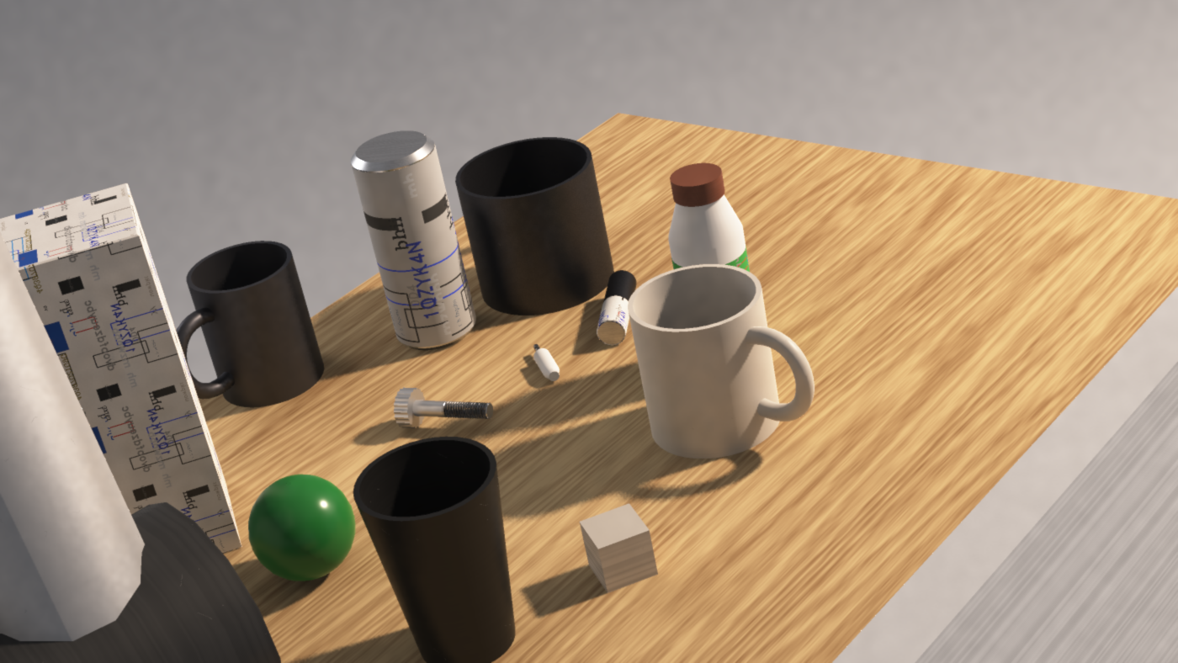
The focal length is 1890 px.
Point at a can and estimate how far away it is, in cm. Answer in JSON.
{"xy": [414, 239], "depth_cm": 117.1}
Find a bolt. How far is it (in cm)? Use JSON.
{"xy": [419, 408], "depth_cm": 112.4}
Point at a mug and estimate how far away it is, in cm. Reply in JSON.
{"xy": [713, 364], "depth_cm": 102.0}
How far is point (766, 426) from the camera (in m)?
1.054
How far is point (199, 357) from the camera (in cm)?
286.0
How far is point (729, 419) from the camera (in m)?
1.038
